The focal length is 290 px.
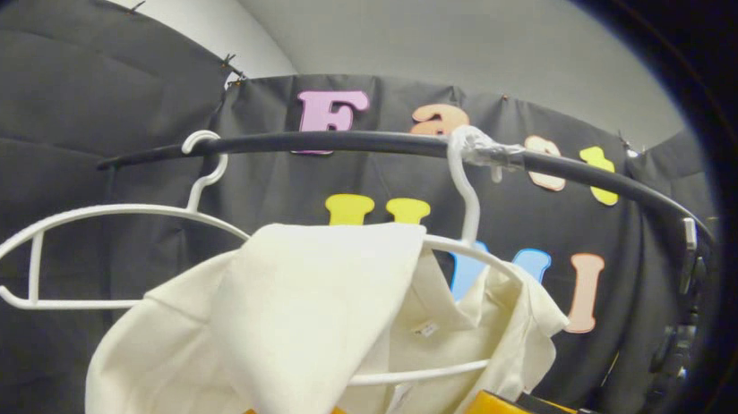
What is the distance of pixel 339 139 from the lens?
0.221 meters

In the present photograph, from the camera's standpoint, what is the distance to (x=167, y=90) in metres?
0.799

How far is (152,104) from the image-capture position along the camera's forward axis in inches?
29.07

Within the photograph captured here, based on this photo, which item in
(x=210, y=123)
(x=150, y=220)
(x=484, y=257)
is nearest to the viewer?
(x=484, y=257)

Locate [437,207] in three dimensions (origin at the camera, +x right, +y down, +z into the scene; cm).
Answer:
(20.8, -0.5, 85.3)

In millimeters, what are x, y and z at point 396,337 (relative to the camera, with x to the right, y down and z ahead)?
(28, 118, 211)

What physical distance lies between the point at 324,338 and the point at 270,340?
0.022 m

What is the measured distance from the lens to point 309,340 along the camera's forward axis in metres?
0.097

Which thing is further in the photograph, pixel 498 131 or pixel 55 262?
pixel 498 131

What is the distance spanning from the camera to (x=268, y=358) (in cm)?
8.6

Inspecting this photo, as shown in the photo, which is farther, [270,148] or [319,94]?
[319,94]

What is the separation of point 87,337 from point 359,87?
1.394 m

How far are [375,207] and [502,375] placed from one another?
70.4 centimetres

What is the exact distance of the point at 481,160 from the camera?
0.197 m

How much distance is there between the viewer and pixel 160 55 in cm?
75.0

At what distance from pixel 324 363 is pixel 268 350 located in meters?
0.023

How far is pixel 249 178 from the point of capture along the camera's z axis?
0.935 m

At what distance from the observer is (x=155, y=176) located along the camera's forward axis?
0.759 metres

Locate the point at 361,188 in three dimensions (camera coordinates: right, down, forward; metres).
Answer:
(-0.022, -0.067, 0.895)

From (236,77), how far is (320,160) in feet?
2.590

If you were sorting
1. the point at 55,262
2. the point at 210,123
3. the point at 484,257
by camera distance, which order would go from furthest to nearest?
the point at 210,123 > the point at 55,262 > the point at 484,257

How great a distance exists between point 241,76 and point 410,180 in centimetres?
102.3

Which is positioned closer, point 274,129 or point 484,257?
point 484,257
